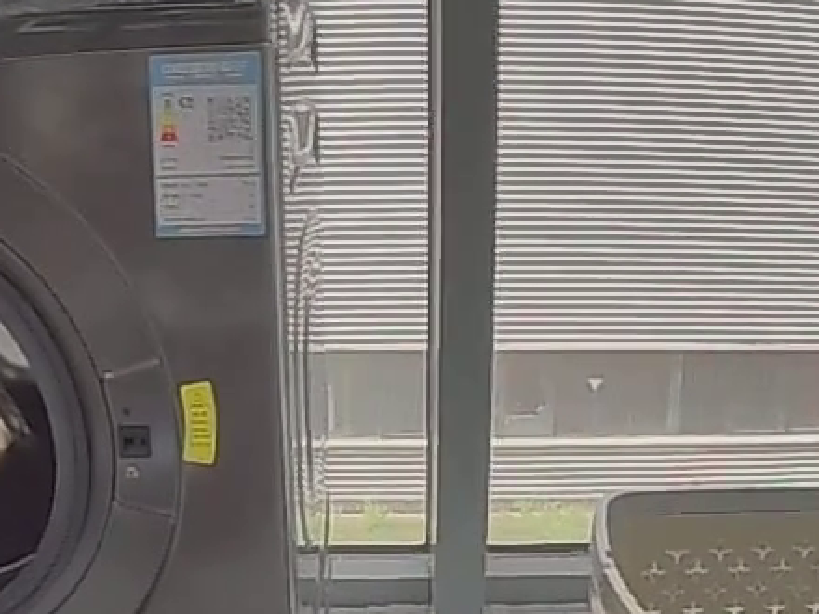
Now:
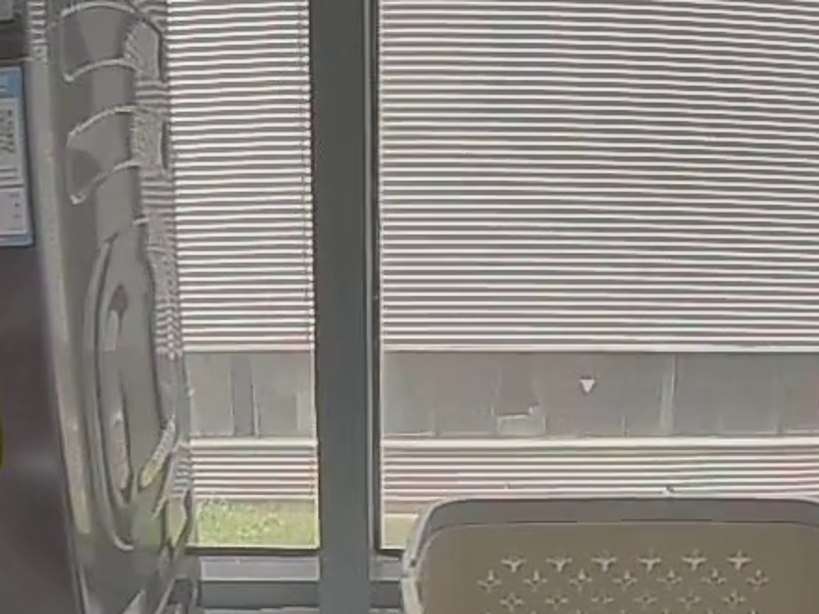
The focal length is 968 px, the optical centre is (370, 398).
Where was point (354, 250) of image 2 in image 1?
[467, 245]
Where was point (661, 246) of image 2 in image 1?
[762, 245]
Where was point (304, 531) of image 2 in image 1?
[411, 528]
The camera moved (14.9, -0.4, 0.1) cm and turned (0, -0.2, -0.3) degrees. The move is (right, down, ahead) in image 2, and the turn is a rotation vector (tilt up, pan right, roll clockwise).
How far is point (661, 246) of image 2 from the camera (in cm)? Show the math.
Same point in image 1: (762, 245)
Lens distortion: too large to triangulate
Estimated depth ≈ 122.5 cm
